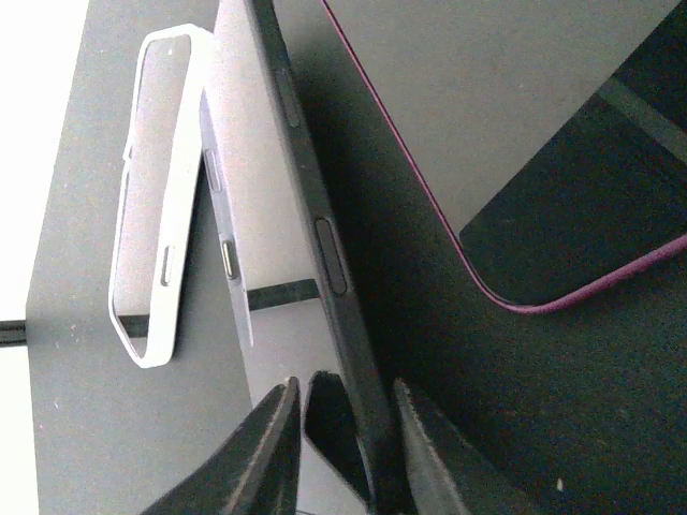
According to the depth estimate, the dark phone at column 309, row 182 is 0.086 m from the camera.
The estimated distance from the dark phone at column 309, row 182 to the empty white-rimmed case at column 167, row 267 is 0.122 m.
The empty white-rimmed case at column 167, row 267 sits 0.184 m from the camera.
